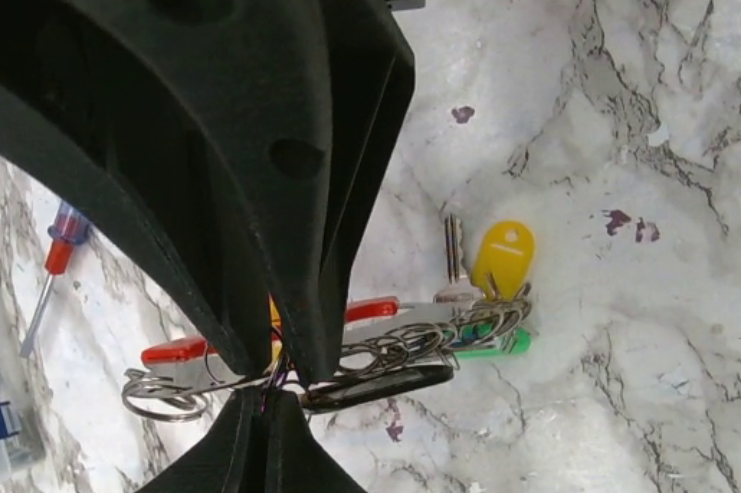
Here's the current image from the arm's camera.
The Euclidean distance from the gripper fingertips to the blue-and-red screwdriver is 0.274 m.
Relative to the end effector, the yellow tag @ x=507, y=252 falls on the right.
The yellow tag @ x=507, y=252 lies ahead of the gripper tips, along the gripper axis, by 0.103 m.
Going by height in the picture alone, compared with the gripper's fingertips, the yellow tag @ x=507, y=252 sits higher.
